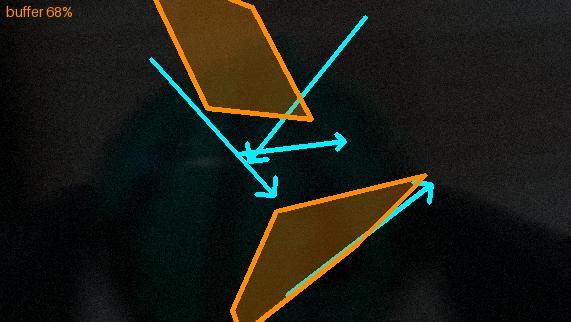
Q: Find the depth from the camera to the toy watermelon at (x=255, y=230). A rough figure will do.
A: Roughly 9 cm.
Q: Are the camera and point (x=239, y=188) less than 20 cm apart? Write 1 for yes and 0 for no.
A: 1
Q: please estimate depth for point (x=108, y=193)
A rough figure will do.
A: Close to 10 cm.
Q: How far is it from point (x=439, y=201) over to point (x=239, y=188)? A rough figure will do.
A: 4 cm
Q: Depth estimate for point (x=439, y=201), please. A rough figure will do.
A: Roughly 11 cm.
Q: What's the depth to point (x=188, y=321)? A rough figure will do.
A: The depth is 10 cm.
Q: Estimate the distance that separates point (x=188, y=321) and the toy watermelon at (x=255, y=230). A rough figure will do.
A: Roughly 2 cm in a straight line.
